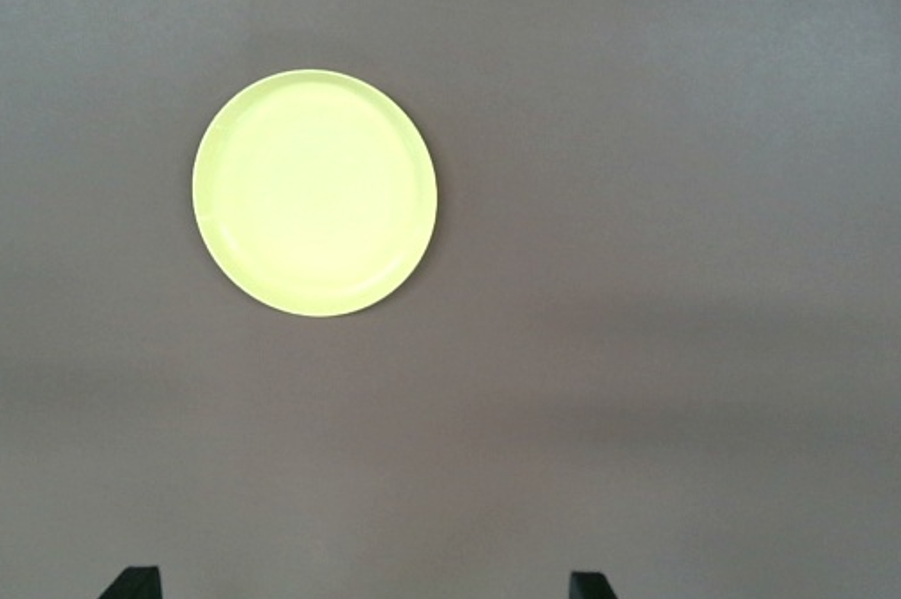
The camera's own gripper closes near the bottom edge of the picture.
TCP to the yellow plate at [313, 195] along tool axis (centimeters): 38.9
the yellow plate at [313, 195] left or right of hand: left
